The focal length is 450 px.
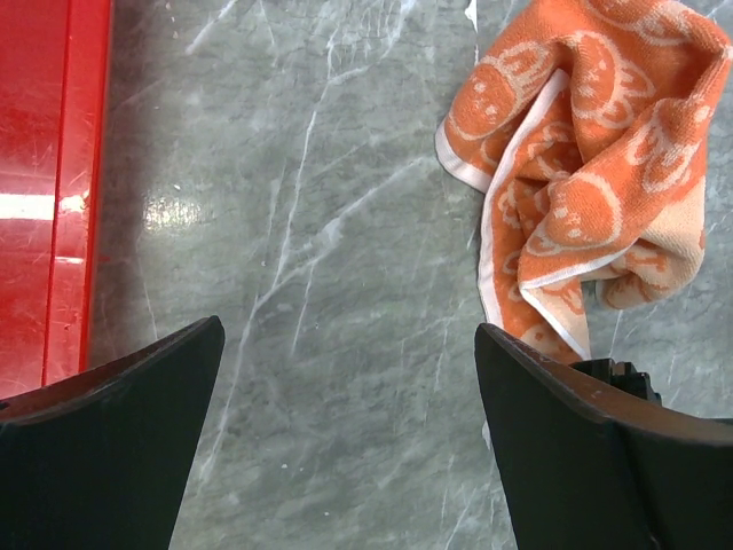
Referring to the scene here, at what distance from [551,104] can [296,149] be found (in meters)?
0.156

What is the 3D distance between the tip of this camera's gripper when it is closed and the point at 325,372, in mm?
143

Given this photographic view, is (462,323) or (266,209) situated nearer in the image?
(266,209)

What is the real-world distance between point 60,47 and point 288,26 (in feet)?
0.402

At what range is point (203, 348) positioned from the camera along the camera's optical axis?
0.133m

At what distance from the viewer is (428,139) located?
30.5 cm

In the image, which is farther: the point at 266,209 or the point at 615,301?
the point at 615,301

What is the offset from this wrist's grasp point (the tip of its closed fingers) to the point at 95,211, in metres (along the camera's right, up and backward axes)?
(-0.099, 0.043, -0.023)

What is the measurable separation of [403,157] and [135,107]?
0.162m

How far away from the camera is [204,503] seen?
0.261 m

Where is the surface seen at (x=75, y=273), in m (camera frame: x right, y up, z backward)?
(-0.110, 0.002, -0.168)

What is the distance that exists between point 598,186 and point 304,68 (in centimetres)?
18.4

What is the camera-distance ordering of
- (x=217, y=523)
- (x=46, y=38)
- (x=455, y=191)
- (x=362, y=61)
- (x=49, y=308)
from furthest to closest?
(x=455, y=191)
(x=362, y=61)
(x=217, y=523)
(x=46, y=38)
(x=49, y=308)

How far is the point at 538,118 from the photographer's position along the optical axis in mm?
274

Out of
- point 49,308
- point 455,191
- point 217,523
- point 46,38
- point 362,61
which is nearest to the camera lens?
point 49,308

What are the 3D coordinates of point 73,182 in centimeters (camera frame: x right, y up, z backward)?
(-10.9, 3.6, -16.6)

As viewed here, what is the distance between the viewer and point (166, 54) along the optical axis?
248 mm

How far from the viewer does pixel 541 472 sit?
9.4 cm

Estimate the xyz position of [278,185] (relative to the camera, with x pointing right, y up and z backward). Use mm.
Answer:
(-52, 56, -271)

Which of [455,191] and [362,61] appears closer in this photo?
[362,61]

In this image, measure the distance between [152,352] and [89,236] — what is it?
3.48 inches

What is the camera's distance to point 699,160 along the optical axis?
23.7cm

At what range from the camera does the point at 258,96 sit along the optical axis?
0.266 m

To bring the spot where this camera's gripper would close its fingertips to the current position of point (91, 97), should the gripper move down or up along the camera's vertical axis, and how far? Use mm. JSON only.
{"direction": "up", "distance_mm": 85}

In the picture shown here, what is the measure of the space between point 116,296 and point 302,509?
0.171m

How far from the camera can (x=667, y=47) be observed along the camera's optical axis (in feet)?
0.710

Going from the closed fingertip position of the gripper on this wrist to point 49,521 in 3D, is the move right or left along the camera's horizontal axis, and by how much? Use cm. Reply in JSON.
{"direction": "left", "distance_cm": 4.5}
